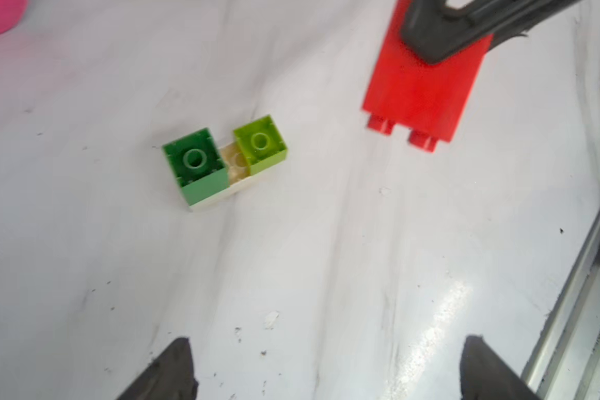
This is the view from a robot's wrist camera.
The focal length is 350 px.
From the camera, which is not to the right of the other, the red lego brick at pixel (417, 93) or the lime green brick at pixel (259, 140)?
The lime green brick.
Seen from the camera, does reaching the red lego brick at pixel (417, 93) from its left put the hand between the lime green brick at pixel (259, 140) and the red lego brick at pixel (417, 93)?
Yes.
